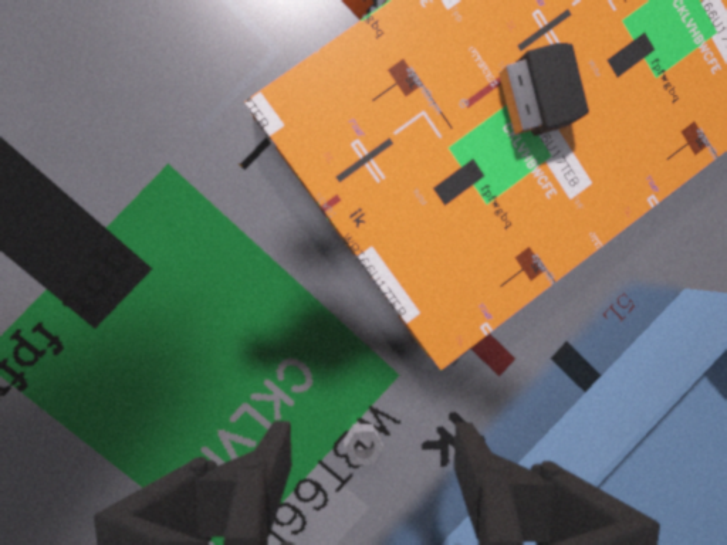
Say the depth of the book seen at (457, 156). Use m. A rough figure will do. Number only. 0.18
How far are the point at (293, 158) and the book seen at (457, 156) from each other? Use m. A rough figure will do. Number only. 0.07
Depth order question: does the plug seen at (544, 90) come after the point at (395, 393) going away from the camera? (Y/N) N.
Please give distance of the point at (253, 176) from the plug seen at (544, 90). Use m. A rough figure will do. Number only. 0.13
how far away is the nut seen at (369, 452) from the camera in this shot
Use m. A rough figure will do. Number only. 0.20
how far is it the point at (172, 169) to the nut seen at (369, 452)
Use m. A rough figure will do. Number only. 0.16
Find the depth of the point at (186, 92). Use m. A rough figure will do. Number only. 0.18
What's the depth to the point at (253, 176)? Use m. A rough figure will do. Number only. 0.19
